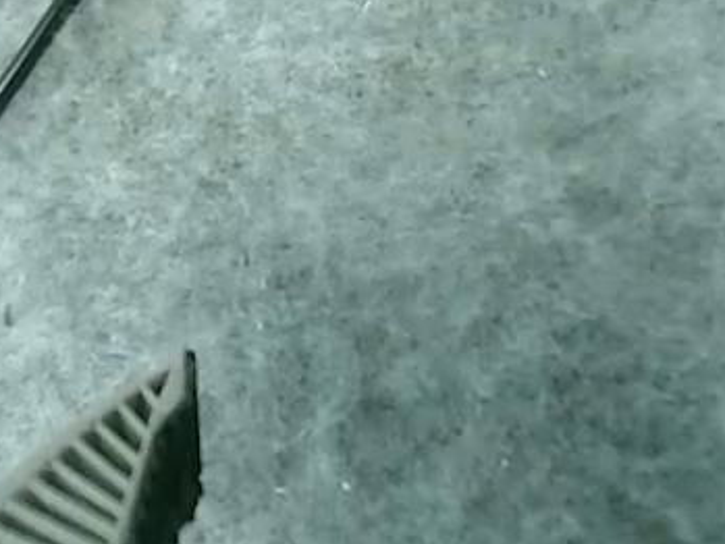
How much distance lies between pixel (x=696, y=277) and pixel (x=653, y=329), point to point (centimeters)? Roughly is fine. Return JSON.
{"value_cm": 1}
How far do you reckon pixel (x=148, y=250) is from pixel (x=439, y=439) (centimeters)? Roughly is fine. Return JSON.
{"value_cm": 6}
How far off is pixel (x=696, y=277) from whoever took this picture (centimeters)? Roughly is fine. Return JSON.
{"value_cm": 14}
